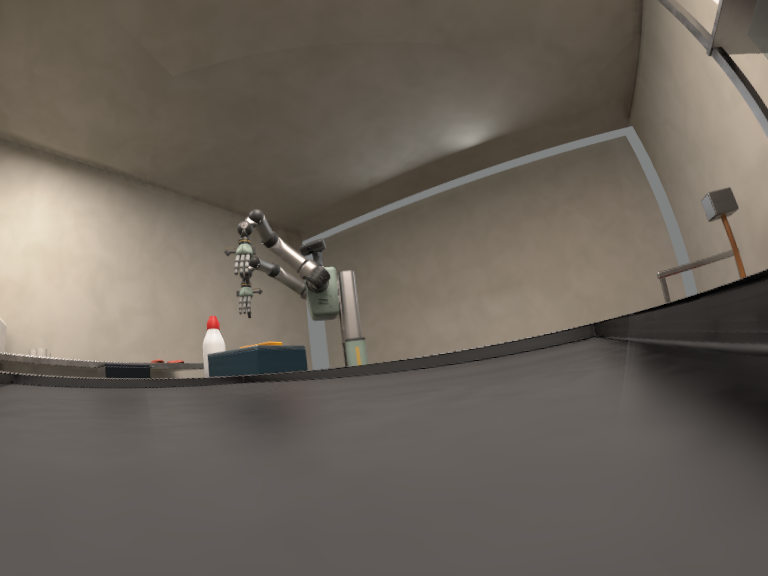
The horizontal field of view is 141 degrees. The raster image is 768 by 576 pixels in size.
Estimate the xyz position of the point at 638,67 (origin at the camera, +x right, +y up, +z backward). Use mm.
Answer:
(2476, 2145, -1771)

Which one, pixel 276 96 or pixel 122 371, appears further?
pixel 276 96

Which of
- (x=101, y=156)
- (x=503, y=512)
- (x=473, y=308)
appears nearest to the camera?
(x=503, y=512)

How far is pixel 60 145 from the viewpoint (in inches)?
64.98

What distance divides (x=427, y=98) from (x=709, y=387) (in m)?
2.948

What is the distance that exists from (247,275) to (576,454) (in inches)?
56.98

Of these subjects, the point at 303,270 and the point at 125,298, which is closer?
the point at 303,270

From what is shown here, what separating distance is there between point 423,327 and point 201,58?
389.7 centimetres

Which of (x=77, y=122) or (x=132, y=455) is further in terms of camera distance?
(x=77, y=122)

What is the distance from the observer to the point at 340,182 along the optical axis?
365.6cm

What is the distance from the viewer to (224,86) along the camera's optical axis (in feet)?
6.267

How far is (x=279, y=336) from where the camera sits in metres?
4.129

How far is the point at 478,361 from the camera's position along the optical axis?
3.410ft

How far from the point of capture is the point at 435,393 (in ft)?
1.245

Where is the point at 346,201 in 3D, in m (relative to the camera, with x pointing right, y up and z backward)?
(-0.510, 1.177, -4.133)

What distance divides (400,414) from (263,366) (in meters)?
0.401

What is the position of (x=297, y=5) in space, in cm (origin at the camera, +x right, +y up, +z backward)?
(-56.1, 183.1, -138.8)

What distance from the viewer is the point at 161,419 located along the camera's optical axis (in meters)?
0.284

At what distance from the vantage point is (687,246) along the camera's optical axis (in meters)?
2.144

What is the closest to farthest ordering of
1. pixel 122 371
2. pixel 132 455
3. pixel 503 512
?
pixel 503 512 → pixel 132 455 → pixel 122 371

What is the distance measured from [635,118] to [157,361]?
216.87 inches

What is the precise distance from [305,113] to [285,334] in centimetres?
293.1

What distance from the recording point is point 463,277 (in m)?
3.987
